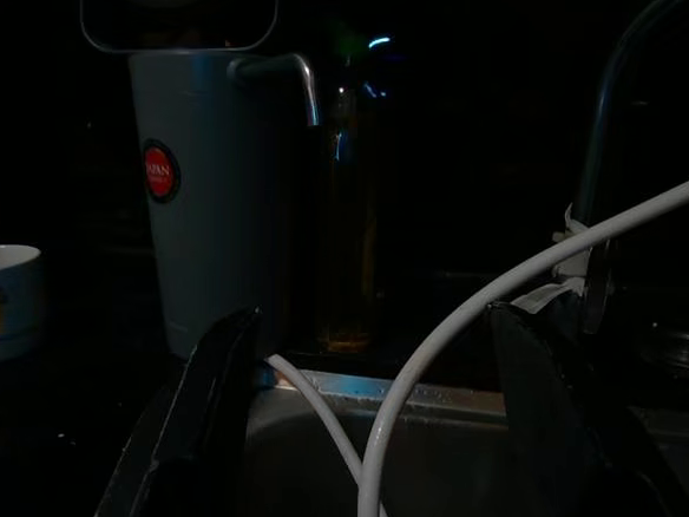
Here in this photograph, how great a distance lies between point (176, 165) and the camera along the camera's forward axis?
34.2 cm

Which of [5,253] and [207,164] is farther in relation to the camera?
[5,253]

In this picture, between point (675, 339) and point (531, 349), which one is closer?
point (531, 349)

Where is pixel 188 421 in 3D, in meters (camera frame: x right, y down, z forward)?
(-0.023, 0.023, 0.068)

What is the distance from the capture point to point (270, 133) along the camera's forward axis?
351mm

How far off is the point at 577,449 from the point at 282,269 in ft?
1.116

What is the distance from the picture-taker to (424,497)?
0.402 meters

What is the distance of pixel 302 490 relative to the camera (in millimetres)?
385

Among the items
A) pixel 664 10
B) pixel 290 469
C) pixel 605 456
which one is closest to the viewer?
pixel 605 456

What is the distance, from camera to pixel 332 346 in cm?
43.5

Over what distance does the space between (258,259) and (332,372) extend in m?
0.124

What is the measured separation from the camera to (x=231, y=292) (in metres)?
0.375

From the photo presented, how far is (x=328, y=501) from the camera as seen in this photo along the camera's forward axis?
393mm

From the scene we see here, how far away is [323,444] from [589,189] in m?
0.291

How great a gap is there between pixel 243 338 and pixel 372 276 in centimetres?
33.2

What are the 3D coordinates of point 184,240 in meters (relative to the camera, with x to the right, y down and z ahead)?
(-0.123, -0.015, 0.364)

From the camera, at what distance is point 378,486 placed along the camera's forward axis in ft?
0.801

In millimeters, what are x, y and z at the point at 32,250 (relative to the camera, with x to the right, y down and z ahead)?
(-279, -7, 419)

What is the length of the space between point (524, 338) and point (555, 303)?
1.068ft

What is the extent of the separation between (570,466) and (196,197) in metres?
0.320

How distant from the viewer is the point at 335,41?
0.369m

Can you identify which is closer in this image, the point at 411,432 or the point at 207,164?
the point at 207,164

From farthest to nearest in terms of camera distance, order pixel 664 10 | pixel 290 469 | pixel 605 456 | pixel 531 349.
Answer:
pixel 290 469 → pixel 664 10 → pixel 531 349 → pixel 605 456
